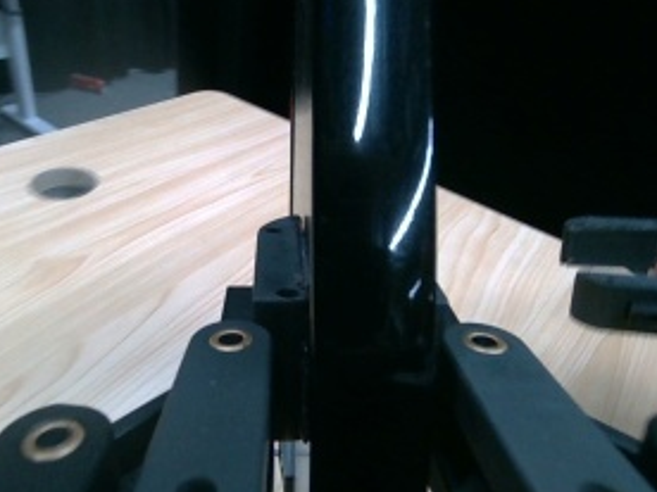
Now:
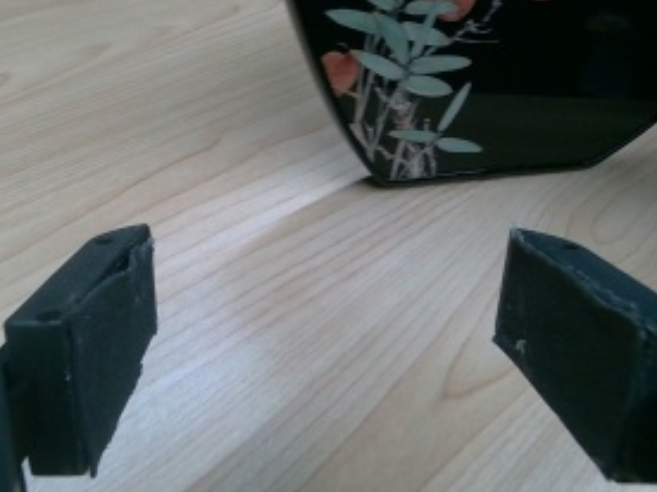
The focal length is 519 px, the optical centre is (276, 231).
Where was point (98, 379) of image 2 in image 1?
on the gripper
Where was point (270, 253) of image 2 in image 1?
out of view
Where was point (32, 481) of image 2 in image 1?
out of view
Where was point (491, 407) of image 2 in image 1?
out of view
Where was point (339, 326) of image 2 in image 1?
out of view
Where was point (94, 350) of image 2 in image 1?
on the gripper
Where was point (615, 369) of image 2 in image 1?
on the gripper
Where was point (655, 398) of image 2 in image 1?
on the gripper
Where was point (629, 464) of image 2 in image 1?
on the gripper
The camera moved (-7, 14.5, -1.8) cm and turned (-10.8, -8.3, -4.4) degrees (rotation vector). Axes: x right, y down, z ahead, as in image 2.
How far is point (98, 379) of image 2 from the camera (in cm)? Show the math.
In image 1: it moves with the camera, so can't triangulate
Estimated depth ~ 7.7 cm
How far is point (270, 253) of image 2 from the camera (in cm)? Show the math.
In image 1: out of view, so can't triangulate
Estimated depth ~ 17.4 cm
